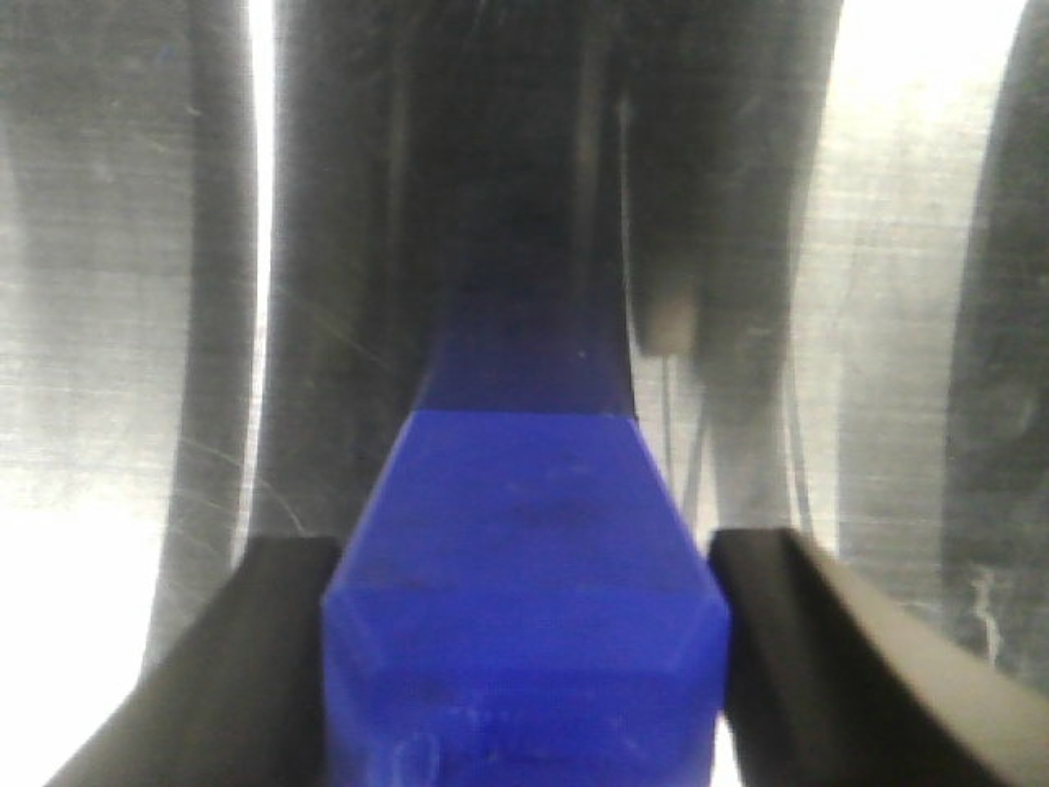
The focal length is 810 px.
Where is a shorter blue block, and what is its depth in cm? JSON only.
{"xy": [526, 614], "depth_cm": 9.1}
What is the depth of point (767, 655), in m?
0.101
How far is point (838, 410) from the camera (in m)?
0.157
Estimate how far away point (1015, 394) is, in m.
0.157
